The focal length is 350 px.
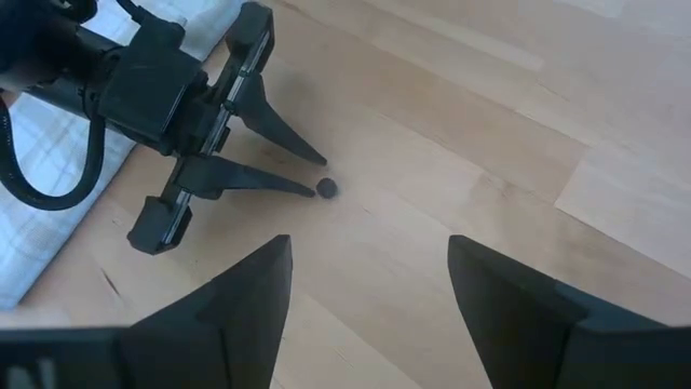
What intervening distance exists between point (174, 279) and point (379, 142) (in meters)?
0.198

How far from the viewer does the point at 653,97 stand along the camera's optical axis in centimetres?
22.3

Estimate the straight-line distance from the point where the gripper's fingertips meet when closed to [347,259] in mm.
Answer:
142

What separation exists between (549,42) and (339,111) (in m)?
0.163

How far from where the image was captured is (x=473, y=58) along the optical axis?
26.4 centimetres

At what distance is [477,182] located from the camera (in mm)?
238

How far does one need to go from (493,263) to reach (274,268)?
0.053 m

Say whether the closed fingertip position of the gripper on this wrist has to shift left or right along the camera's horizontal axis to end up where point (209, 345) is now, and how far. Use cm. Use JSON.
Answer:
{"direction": "left", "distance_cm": 3.2}

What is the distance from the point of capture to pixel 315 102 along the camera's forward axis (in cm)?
29.1

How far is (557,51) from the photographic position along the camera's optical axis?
24.8 cm

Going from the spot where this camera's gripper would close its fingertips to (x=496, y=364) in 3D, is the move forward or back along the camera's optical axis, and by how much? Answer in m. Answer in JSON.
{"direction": "back", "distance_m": 0.028}

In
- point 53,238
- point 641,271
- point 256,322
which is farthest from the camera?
point 53,238

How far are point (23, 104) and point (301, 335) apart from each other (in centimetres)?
37.9

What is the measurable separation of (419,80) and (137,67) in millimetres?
191

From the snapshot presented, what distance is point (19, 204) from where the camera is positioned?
0.319 m

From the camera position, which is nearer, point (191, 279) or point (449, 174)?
point (449, 174)

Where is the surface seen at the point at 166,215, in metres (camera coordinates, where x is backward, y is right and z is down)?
(-0.206, -0.108, 0.013)

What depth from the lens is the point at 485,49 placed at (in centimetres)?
26.4

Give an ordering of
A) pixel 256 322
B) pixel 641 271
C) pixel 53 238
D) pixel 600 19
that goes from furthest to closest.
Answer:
pixel 53 238, pixel 600 19, pixel 641 271, pixel 256 322

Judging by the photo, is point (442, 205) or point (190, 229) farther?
point (190, 229)

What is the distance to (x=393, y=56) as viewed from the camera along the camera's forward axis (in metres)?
0.283

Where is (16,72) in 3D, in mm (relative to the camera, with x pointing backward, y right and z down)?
(-172, -165, -61)

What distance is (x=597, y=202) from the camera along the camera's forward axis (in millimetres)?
215

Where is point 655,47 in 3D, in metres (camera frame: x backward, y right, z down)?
(-0.231, 0.206, -0.099)

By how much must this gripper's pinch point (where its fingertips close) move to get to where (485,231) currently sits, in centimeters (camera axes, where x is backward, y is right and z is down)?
(-11.9, 8.0, 0.6)

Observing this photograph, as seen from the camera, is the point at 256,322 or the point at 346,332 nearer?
the point at 256,322

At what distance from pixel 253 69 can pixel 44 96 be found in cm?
12.2
